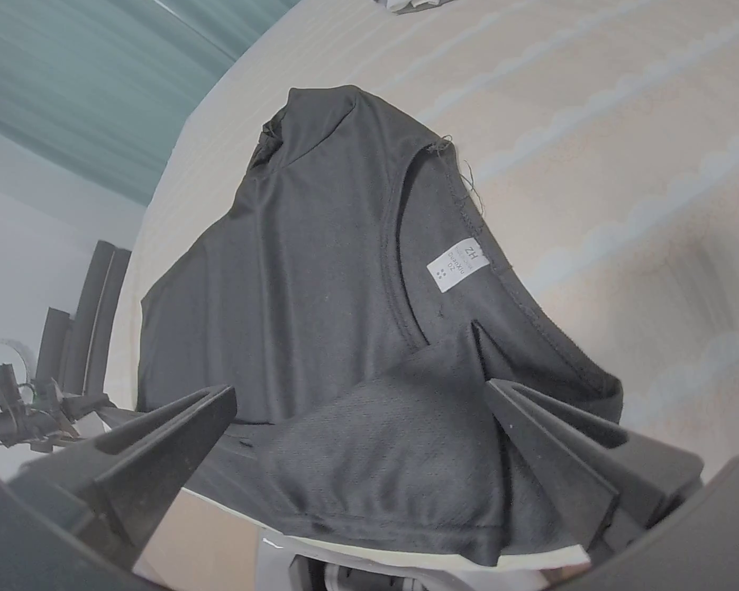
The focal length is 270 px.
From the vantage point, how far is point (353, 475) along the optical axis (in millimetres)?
148

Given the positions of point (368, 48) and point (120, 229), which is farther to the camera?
point (120, 229)

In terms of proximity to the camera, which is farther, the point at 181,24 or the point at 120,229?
the point at 120,229

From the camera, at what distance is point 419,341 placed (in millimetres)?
155

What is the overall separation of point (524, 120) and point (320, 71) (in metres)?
0.331

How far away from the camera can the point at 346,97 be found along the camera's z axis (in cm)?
24.6

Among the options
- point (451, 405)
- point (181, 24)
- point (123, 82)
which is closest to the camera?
point (451, 405)

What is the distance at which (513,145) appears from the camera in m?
0.150

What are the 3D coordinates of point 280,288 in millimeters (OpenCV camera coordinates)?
(-77, -5, 231)

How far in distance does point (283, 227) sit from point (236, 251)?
84 mm

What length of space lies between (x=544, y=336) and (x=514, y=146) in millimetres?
119

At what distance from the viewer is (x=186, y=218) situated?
462 millimetres

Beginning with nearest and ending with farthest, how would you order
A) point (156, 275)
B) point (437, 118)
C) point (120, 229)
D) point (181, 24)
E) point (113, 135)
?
point (437, 118), point (156, 275), point (181, 24), point (113, 135), point (120, 229)

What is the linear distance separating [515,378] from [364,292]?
105 millimetres

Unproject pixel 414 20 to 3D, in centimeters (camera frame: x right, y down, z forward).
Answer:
(6.3, -33.6, 23.6)

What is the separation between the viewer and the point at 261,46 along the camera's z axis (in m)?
0.668

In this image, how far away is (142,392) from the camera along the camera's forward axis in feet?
1.248

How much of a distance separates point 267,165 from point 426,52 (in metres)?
0.229

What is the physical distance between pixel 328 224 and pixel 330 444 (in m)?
0.163

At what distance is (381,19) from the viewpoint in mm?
278

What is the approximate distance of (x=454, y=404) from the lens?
12.9cm

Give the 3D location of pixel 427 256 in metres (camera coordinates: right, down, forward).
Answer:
(0.036, -0.024, 0.167)

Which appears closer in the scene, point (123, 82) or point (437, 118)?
point (437, 118)
